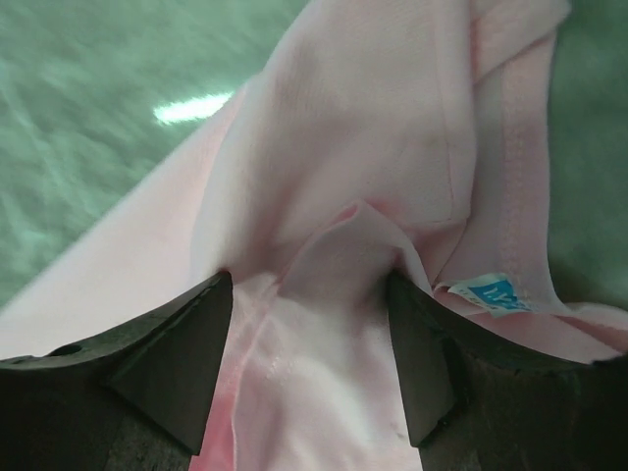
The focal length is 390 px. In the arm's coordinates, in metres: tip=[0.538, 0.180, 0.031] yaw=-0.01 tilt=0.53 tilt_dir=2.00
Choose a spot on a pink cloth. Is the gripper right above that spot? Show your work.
Pink cloth: at (383, 147)
Going straight down, the gripper lands at: (307, 281)
Error right in the image ≈ 0.025 m
Error up in the image ≈ 0.052 m
Image right, in the arm's axes = (cos(yaw), sin(yaw)) = (cos(-0.01), sin(-0.01)) = (1.000, -0.010)
Image up, in the arm's axes = (-sin(yaw), cos(yaw)) = (0.010, 1.000)
Move = error right * image right + error up * image up = 0.025 * (1.000, -0.010) + 0.052 * (0.010, 1.000) = (0.026, 0.052) m
Target = tip + move = (0.538, 0.180) + (0.026, 0.052) = (0.564, 0.232) m
Distance to move = sqrt(0.026^2 + 0.052^2) = 0.058 m
Lined up (within 0.02 m)? 0.058 >= 0.02, so no
